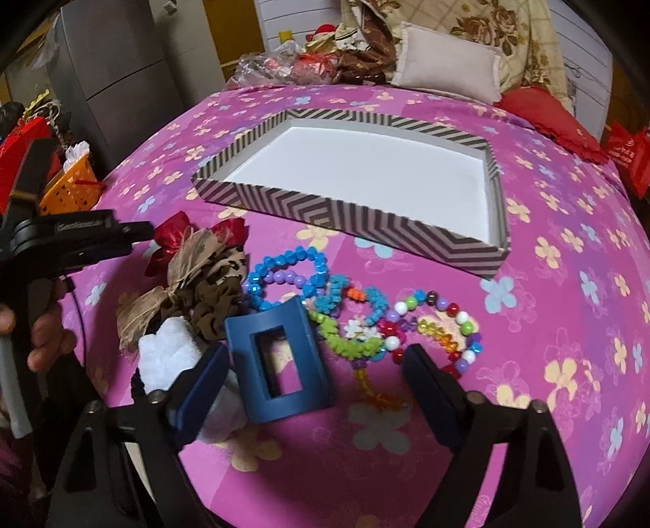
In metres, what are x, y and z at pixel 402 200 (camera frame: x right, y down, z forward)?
(0.091, -0.080, 0.234)

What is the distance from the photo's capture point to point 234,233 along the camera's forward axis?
0.217 metres

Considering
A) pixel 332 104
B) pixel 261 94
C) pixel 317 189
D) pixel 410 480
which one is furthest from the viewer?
pixel 261 94

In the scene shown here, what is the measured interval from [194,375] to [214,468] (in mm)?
98

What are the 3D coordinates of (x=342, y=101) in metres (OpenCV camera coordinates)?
(0.067, -0.408, 0.466)

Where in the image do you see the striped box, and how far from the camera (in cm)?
[349, 215], 19.2 cm

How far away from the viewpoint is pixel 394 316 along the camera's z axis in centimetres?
15.4

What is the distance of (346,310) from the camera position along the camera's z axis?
0.174 m

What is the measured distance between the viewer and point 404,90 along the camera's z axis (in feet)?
1.618

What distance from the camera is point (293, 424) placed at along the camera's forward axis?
0.134 metres

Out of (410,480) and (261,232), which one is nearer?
(410,480)

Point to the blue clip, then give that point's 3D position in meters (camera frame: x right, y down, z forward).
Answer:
(280,362), at (-0.022, 0.056, 0.160)

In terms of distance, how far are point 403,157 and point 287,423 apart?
0.314 meters

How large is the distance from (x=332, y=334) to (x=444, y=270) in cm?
10.7

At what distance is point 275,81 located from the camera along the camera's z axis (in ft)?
2.330

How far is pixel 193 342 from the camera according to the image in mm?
132

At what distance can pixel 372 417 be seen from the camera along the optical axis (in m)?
0.130

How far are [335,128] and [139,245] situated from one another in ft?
1.108

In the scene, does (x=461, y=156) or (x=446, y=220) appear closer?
(x=446, y=220)
